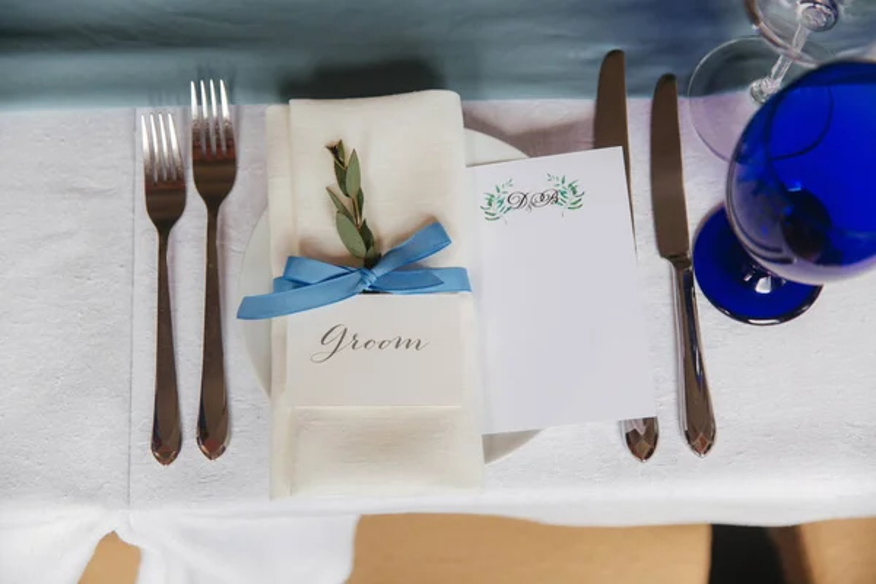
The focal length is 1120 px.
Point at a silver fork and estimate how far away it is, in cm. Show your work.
Pixel: (212, 193)
Edge pixels: (212, 82), (215, 459)
Size in pixels = sqrt((215 - 212)**2 + (459 - 82)**2) = 377 px
Real size ~ 21.3 cm
Distance from the camera = focal length * real size / size in pixels = 1120 * 21.3 / 377 = 63.3 cm
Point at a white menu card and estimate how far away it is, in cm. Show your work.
Pixel: (559, 294)
Edge pixels: (548, 156), (568, 422)
Size in pixels = sqrt((568 - 548)**2 + (422 - 156)**2) = 267 px
Real size ~ 14.4 cm
Distance from the camera = focal length * real size / size in pixels = 1120 * 14.4 / 267 = 60.4 cm
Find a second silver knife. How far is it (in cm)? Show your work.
Pixel: (619, 137)
Edge pixels: (611, 53), (643, 462)
Size in pixels = sqrt((643 - 611)**2 + (462 - 53)**2) = 410 px
Real size ~ 23.3 cm
Distance from the camera = focal length * real size / size in pixels = 1120 * 23.3 / 410 = 63.6 cm
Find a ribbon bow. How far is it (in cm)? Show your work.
Pixel: (352, 279)
Edge pixels: (241, 302), (460, 267)
Size in pixels = sqrt((460 - 241)**2 + (302 - 267)**2) = 222 px
Real size ~ 11.4 cm
Distance from the camera = focal length * real size / size in pixels = 1120 * 11.4 / 222 = 57.5 cm
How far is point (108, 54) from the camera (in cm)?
65.7
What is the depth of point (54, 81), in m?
0.650
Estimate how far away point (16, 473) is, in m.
0.598
